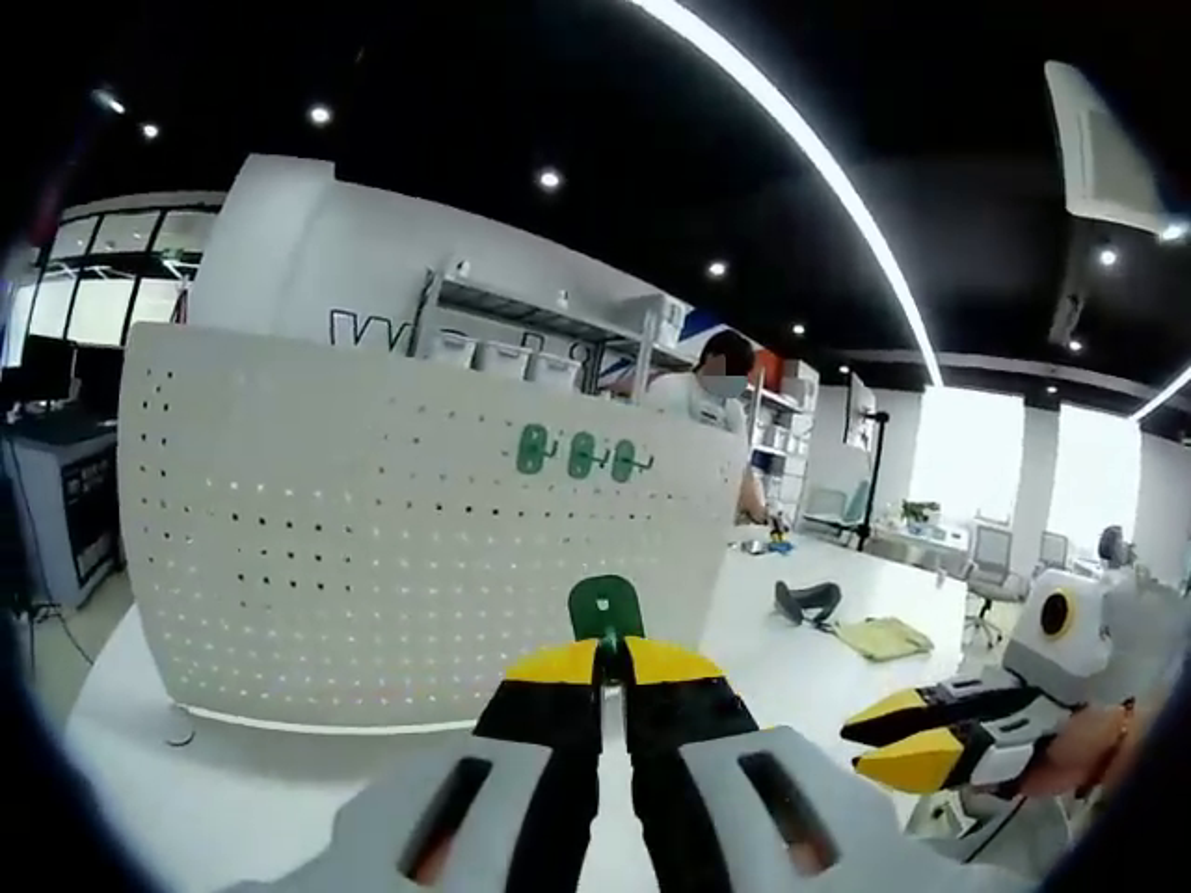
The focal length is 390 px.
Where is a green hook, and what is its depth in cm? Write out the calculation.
Position in the image: (603, 605)
Edges: (570, 608), (639, 605)
Span in pixels = √((639 − 570)² + (608 − 605)²) = 69 px
True span ≈ 2.3 cm
Depth = focal length × true span / span in pixels = 390 × 2.3 / 69 = 13.0 cm
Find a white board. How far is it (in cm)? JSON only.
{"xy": [410, 521], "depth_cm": 29.3}
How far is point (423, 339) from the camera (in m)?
1.928
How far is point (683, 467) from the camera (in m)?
0.462
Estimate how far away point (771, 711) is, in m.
0.437
